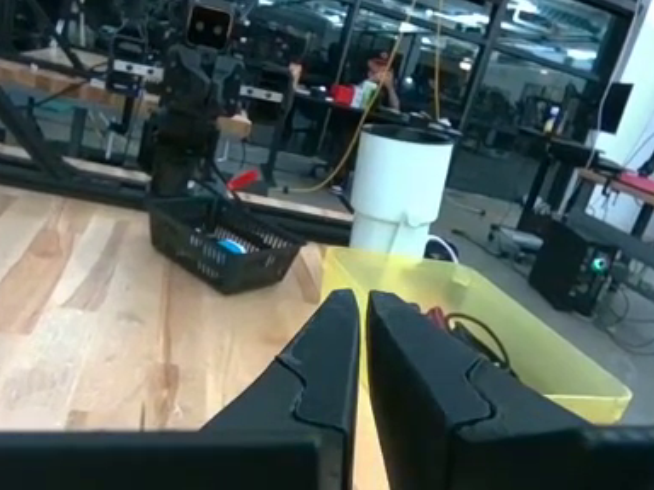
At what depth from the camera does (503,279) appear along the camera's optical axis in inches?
135.30

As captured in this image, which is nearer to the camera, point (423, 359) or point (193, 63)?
point (423, 359)

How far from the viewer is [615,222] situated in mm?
3650

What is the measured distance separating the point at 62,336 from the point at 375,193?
34.3 cm

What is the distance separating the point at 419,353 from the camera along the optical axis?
80mm

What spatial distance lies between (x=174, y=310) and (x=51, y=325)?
10.6cm

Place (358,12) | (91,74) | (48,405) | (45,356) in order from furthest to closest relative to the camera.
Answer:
(358,12), (91,74), (45,356), (48,405)

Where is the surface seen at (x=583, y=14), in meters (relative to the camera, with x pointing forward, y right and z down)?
(4.496, 2.104, -1.895)

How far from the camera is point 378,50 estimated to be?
14.094 ft

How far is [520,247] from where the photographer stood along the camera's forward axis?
3.766 metres

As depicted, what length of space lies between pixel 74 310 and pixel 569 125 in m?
4.204

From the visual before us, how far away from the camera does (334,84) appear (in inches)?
169.58

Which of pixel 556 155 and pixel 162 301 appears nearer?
pixel 162 301

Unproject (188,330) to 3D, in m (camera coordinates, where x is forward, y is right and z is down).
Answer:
(0.477, -0.119, 0.073)

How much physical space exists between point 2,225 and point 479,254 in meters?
3.509

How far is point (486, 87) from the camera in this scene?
4.603 meters

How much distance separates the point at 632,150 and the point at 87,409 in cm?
473.0

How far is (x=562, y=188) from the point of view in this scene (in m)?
3.841

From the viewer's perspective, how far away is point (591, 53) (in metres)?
4.608

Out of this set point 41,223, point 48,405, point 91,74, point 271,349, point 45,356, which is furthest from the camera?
point 91,74

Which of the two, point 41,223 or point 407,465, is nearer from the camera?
point 407,465

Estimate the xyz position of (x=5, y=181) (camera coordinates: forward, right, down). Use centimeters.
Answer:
(67.8, -39.8, -7.9)

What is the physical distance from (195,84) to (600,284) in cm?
325.8
